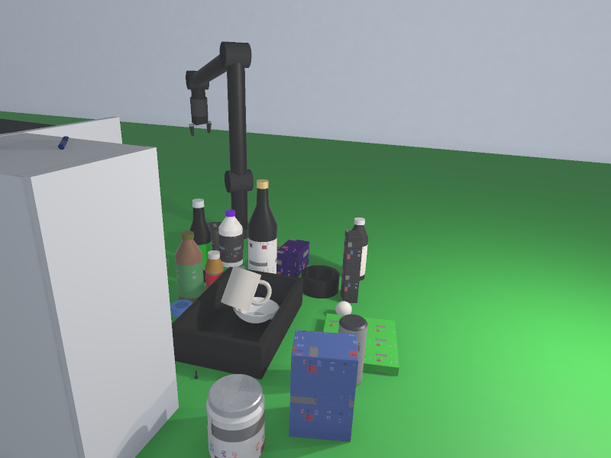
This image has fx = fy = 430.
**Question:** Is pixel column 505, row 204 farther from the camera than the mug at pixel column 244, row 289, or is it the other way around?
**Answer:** Pixel column 505, row 204

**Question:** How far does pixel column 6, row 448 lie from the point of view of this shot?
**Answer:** ~62.0 cm

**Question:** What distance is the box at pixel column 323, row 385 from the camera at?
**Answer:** ~66.9 cm

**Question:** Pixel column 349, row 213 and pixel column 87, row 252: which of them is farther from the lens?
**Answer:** Pixel column 349, row 213

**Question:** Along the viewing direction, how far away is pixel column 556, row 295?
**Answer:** ~120.1 cm

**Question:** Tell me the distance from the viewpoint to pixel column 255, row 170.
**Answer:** ~248.0 cm

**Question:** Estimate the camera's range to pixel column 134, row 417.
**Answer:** ~64.7 cm

